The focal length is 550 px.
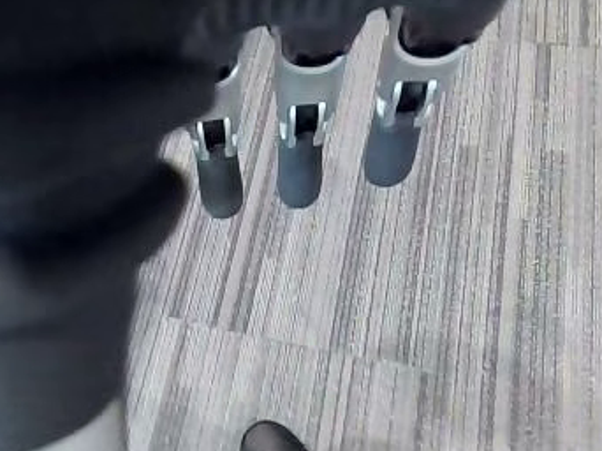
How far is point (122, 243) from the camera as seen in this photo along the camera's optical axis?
0.071m

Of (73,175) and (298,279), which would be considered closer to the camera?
(73,175)

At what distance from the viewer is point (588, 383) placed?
2.004ft

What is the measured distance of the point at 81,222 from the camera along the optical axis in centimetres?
6.7

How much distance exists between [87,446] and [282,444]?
0.490 meters

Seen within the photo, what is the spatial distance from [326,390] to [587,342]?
26.6 cm

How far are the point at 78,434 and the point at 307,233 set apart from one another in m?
0.590

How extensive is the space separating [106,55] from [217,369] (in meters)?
0.562

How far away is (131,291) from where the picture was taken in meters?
0.077

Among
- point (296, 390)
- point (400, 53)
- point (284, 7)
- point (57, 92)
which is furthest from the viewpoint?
point (296, 390)

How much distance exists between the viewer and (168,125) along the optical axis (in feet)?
0.239

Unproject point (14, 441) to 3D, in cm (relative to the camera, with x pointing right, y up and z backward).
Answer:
(-4.2, -3.2, -7.3)

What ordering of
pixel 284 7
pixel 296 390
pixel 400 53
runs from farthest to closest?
pixel 296 390 → pixel 400 53 → pixel 284 7

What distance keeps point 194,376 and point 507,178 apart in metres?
0.421

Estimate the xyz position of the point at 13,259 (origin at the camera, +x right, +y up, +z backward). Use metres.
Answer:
(-0.034, -0.004, -0.061)

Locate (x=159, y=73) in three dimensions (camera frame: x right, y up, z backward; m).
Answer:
(-0.017, 0.019, -0.069)

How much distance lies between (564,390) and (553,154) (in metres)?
0.272

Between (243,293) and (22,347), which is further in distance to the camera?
(243,293)

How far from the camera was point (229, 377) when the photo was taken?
588 mm

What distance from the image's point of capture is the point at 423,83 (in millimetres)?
171

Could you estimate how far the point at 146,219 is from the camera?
7.4 cm

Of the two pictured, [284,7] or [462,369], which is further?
[462,369]

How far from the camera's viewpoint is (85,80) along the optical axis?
0.061 m
